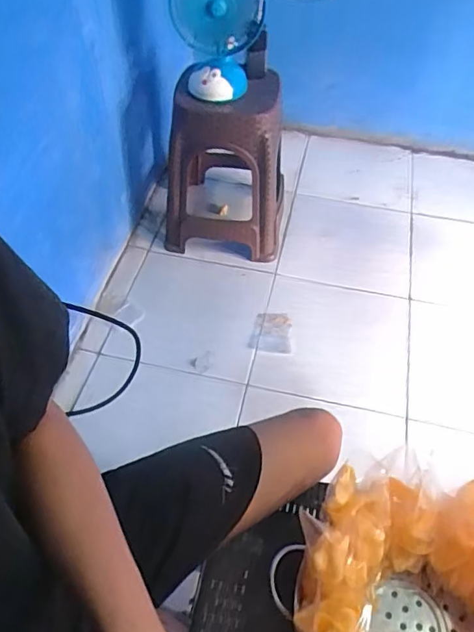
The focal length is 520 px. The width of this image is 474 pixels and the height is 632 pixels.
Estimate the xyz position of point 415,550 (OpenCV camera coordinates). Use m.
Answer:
(0.203, 0.267, 0.591)

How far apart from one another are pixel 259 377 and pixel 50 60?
2.875ft

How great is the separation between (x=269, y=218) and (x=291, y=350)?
406mm

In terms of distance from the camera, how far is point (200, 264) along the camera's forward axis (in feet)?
5.189

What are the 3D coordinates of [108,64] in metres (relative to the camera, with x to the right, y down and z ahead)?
(-0.324, -0.631, 1.305)

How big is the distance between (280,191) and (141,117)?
467 mm

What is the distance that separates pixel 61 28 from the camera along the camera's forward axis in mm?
1143

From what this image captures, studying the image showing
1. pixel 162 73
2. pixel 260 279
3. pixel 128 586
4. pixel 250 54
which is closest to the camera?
pixel 128 586

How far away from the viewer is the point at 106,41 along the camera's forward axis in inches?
49.80

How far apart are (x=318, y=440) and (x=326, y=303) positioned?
2.928 ft

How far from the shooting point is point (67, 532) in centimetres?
34.9

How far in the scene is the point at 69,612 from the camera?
0.400m

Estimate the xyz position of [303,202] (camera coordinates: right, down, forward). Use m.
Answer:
(0.230, -0.394, 1.799)

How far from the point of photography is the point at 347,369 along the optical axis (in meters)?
1.368

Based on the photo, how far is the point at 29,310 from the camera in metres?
0.364

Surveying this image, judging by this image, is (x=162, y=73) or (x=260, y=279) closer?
(x=162, y=73)

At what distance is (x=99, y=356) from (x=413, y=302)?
91.3 centimetres

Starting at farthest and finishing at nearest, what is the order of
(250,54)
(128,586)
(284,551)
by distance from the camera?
(250,54) → (284,551) → (128,586)

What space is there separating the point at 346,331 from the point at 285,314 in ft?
0.582

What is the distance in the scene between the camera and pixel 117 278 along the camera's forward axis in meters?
1.551

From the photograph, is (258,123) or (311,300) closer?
(258,123)

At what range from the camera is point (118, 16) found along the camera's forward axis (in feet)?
4.158
